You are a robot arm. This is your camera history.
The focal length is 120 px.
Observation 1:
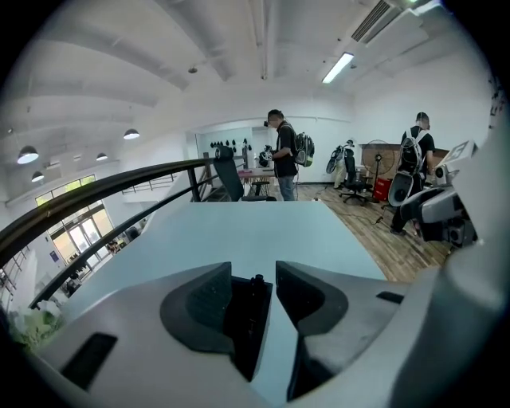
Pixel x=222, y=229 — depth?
approx. 0.4 meters
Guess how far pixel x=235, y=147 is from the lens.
approx. 5.6 meters
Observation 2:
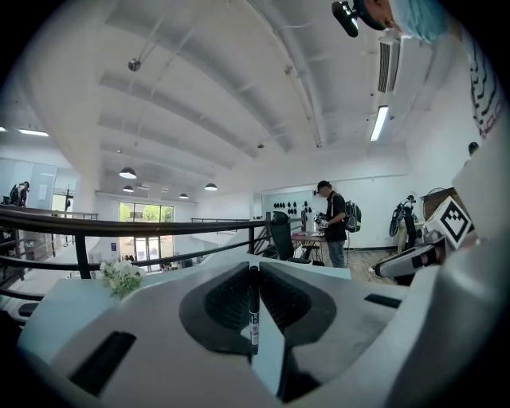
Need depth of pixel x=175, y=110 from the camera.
approx. 2.4 meters
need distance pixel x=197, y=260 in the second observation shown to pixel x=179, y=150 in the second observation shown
approx. 5.7 meters
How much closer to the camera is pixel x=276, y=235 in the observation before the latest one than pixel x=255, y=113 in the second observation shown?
2.4 meters
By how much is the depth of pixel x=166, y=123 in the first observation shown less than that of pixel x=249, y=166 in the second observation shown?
2.2 meters
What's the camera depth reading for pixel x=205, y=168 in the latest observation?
approx. 5.7 meters
